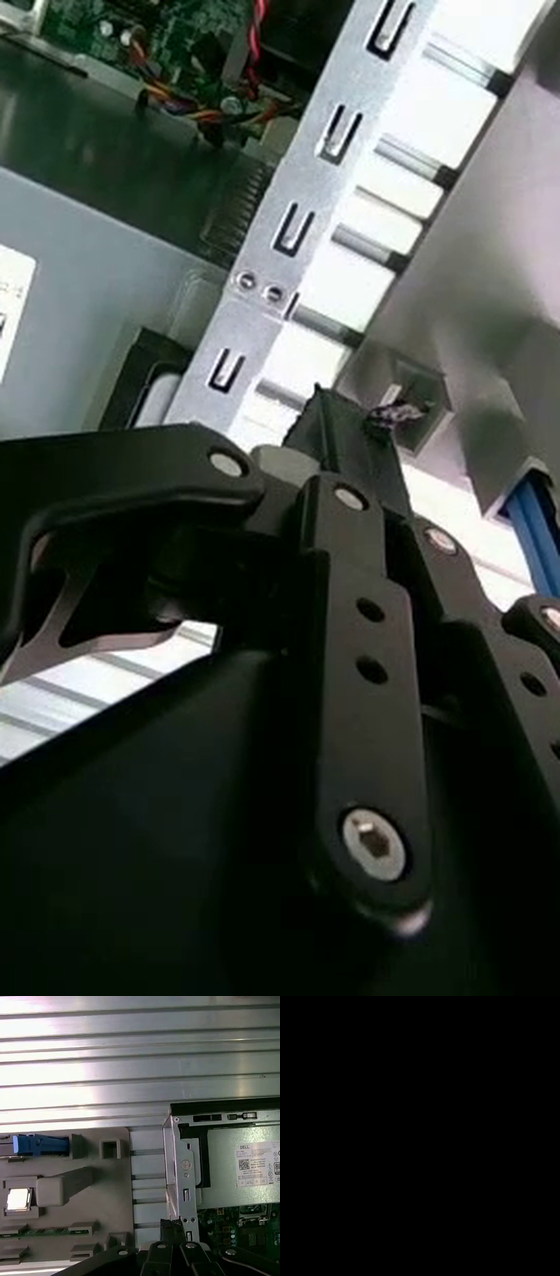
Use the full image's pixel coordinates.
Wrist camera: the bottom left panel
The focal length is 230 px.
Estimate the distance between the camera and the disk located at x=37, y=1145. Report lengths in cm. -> 25.8 cm
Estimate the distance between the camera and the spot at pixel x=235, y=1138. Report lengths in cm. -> 21.7 cm
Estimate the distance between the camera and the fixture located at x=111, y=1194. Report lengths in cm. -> 37.4 cm
